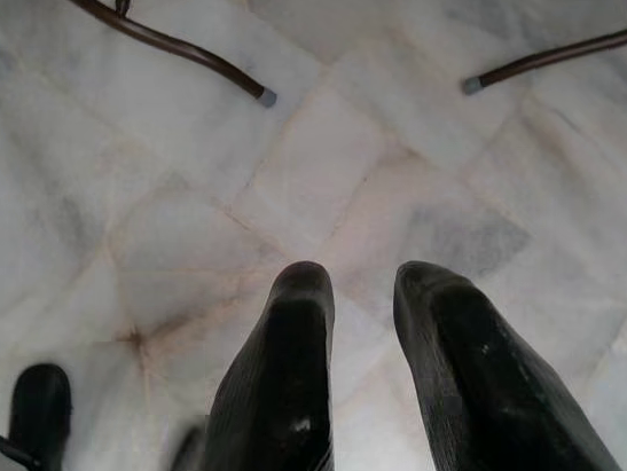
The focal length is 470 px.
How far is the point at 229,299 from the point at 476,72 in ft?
1.878

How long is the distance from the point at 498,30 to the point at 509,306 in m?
0.508

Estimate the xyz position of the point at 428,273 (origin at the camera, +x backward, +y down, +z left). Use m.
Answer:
(-0.090, 0.007, -0.022)

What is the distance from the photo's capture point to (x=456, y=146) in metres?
0.757

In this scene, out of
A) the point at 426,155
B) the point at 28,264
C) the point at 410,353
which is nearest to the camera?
the point at 410,353

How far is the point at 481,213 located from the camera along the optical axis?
28.62 inches

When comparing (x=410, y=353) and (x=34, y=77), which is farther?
(x=34, y=77)

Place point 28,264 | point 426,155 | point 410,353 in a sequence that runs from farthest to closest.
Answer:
point 426,155 > point 28,264 > point 410,353

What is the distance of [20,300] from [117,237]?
155 millimetres

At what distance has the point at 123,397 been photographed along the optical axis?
616mm

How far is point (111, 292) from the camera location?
652 mm

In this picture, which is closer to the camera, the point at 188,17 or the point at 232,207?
the point at 232,207

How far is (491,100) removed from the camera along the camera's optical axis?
0.797 m

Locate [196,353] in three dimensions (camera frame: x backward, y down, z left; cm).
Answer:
(-63.5, 16.3, 16.0)

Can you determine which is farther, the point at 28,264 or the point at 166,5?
the point at 166,5

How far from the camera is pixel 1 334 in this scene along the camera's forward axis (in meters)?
0.630

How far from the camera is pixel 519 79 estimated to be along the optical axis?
82.1 centimetres

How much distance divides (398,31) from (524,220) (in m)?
0.395

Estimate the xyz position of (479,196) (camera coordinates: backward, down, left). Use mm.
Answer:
(-735, -60, -263)

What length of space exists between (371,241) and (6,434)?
55.4cm

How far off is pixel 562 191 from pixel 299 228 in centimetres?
43.6

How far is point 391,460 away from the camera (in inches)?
24.32

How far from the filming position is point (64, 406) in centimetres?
60.1
